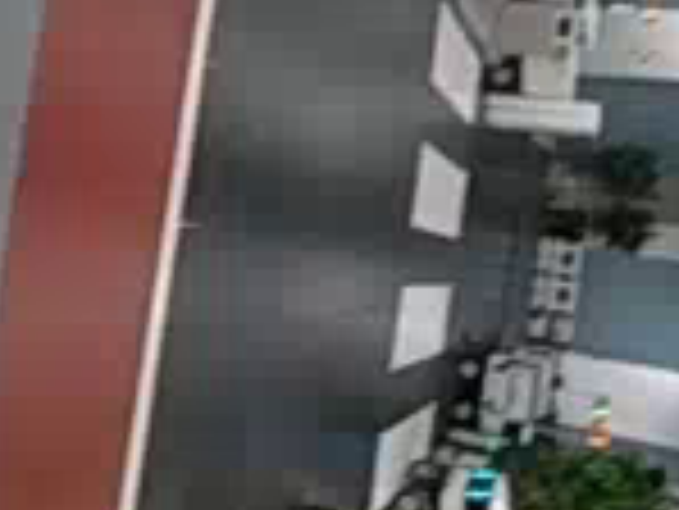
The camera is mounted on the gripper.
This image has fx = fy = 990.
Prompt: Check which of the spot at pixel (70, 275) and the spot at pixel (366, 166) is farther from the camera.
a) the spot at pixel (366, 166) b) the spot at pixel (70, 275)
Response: a

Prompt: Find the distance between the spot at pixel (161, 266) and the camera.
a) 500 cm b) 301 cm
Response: b

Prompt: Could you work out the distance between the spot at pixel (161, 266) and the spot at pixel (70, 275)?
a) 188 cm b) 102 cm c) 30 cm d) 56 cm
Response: d

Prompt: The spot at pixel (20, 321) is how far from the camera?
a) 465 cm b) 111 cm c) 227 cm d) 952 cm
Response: c

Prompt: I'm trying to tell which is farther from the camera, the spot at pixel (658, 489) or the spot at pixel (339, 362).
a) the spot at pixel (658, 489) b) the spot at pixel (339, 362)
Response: a

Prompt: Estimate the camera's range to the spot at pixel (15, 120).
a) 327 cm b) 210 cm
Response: b

